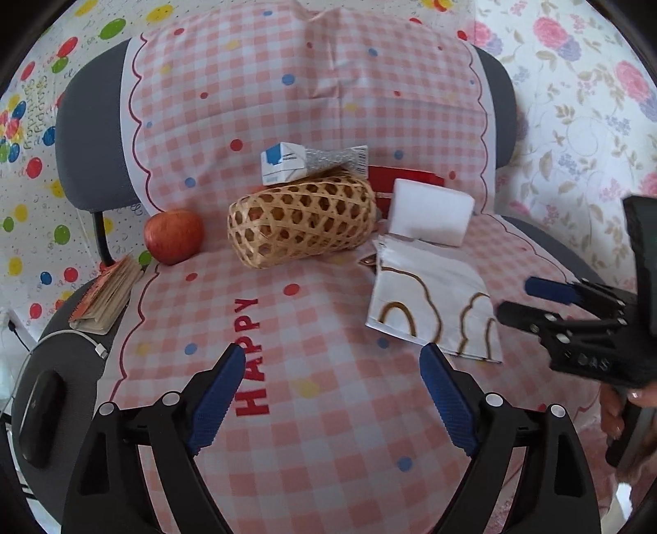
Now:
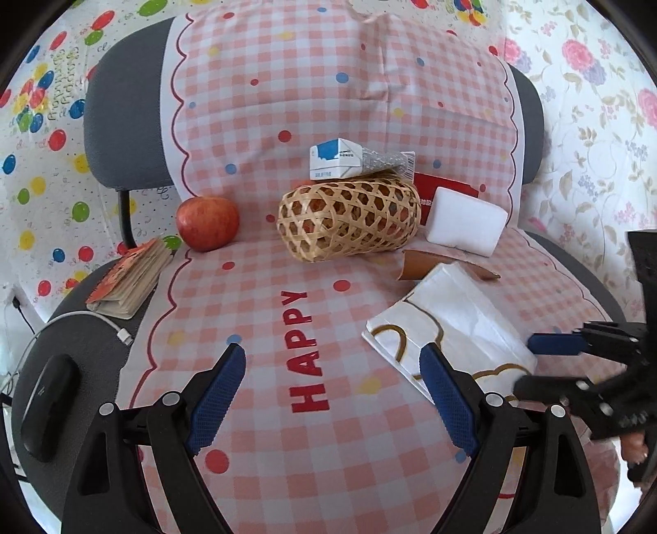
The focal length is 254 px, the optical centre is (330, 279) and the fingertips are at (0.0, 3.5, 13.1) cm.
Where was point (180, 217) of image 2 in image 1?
[146, 233]
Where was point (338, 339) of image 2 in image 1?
[282, 343]
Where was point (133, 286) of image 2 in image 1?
[107, 304]
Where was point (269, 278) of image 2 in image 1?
[226, 286]
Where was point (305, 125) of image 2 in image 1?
[255, 132]
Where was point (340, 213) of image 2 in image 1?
[279, 218]
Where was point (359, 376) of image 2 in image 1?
[299, 380]
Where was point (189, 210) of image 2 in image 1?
[153, 227]
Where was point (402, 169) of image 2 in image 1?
[352, 165]
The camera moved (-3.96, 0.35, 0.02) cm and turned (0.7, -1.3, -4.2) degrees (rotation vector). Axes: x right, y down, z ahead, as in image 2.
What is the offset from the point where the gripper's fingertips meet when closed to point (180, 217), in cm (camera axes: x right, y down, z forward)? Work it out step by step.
Match in image 1: (146, 233)
Lens distortion: too large to triangulate
Depth by eye ~ 25.3 cm
Right of the camera ~ -17.7 cm
Down from the camera ~ -7.4 cm
From the fingertips = (right, down, depth) - fingertips = (-17.7, -7.4, 25.3) - (0.0, 3.5, 13.1) = (-17.7, -10.9, 12.2) cm
Between the fingers? no
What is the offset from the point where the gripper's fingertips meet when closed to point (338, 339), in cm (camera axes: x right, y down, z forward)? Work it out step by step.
Match in image 1: (282, 343)
Lens distortion: small
With the camera's turn undone = (282, 343) rotated by (-0.7, 1.3, 4.2) degrees = (283, 343)
Parallax in x = 283 - 338 = -55 px
Pixels from centre = 283 - 330 = -47 px
Depth = (focal length * move right - pixels from centre * move ahead) / parallax = (254 * (-3.96) - (-47) * 0.02) / (-55) = (-1005.84 - (-0.94)) / (-55) = -1004.9 / (-55) = 18.3 cm
Right of the camera = (x - centre x) * depth / focal length = (338 - 330) * 18.3 / 254 = 0.6 cm
Down from the camera = (y - centre y) * depth / focal length = (339 - 279) * 18.3 / 254 = 4.3 cm
From the fingertips = (right, down, depth) - fingertips = (0.6, 4.3, 18.3) - (0.0, 3.5, 13.1) = (0.6, 0.8, 5.2) cm
Between the fingers? no
